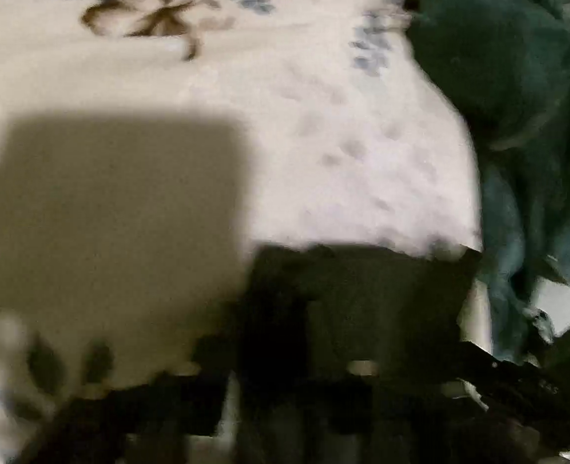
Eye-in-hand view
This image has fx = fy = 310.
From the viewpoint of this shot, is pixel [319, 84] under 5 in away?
no
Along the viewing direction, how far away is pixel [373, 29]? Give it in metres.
0.268 m
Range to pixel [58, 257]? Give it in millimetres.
87 mm
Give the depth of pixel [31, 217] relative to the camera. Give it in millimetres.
81 mm
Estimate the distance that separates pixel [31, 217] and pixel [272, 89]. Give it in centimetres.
13.9 cm
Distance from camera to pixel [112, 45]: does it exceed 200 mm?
no
